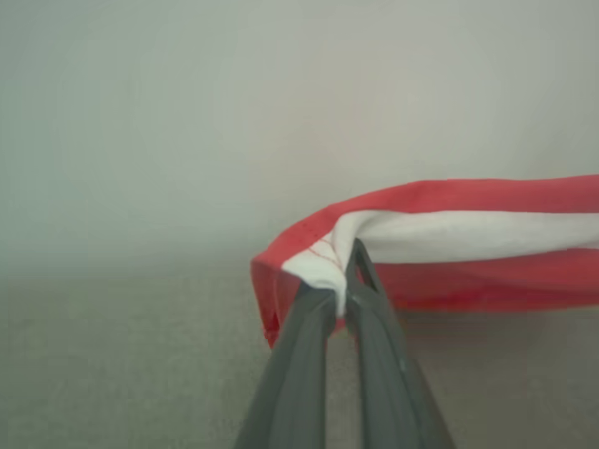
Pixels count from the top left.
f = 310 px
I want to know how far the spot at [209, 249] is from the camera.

46.7 cm.

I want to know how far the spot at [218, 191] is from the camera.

42.7 cm.

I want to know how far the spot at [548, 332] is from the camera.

24.0 cm.

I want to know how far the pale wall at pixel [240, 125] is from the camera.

39.2 cm.

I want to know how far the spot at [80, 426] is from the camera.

15.8 cm.

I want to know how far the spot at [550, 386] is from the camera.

19.4 cm.

